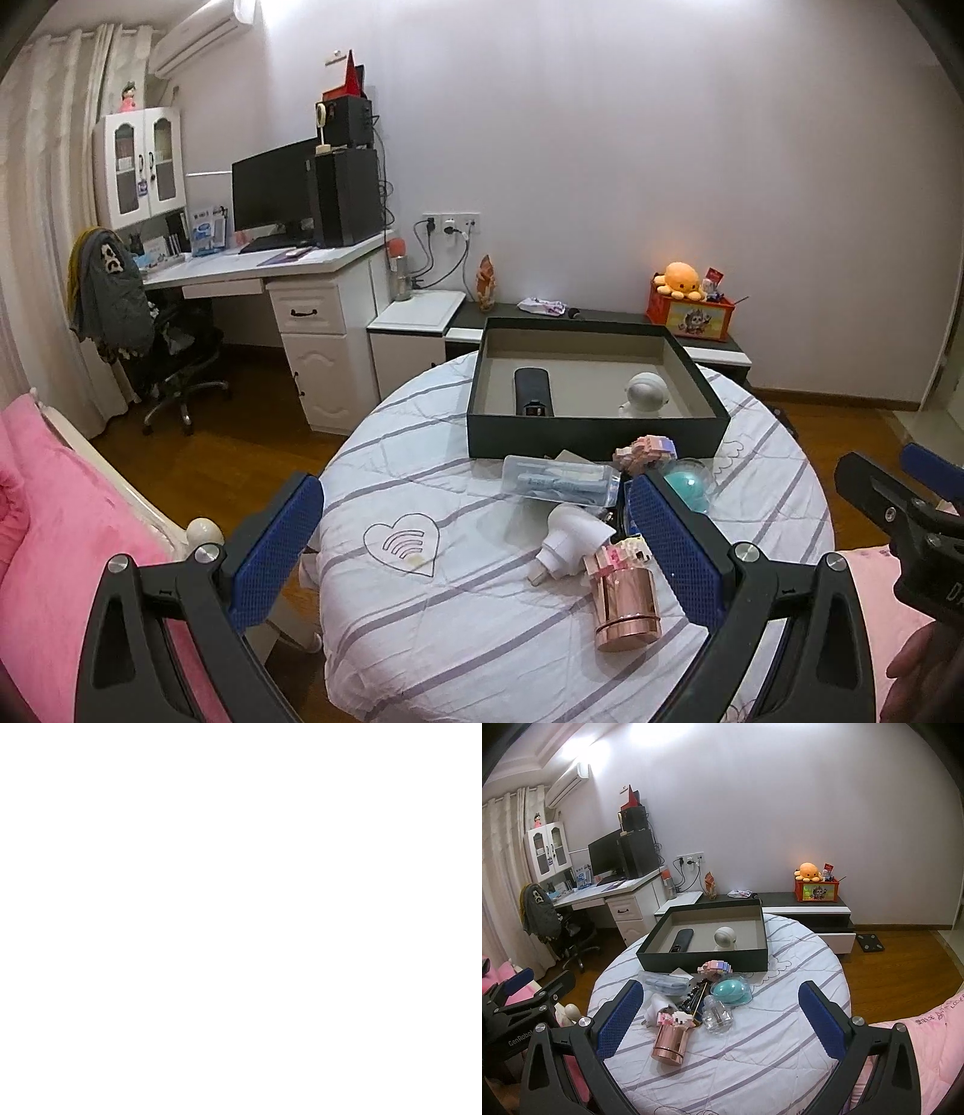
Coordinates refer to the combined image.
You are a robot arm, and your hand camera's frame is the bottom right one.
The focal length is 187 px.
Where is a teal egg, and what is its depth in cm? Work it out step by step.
Pixel: (730, 989)
Opposite edges: (713, 996), (750, 987)
Span in the image = √((750 − 713)² + (996 − 987)²) = 38 px
True span ≈ 6.5 cm
Depth = focal length × true span ÷ span in the image = 187 × 6.5 ÷ 38 = 32.0 cm
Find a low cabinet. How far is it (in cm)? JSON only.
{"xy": [813, 910], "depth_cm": 114.8}
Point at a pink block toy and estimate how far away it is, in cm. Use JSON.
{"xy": [717, 966], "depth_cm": 32.7}
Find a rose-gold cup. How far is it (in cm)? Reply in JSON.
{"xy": [671, 1040], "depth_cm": 21.6}
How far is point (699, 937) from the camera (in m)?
0.497
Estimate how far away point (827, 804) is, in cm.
101.3
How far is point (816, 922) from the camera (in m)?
1.175
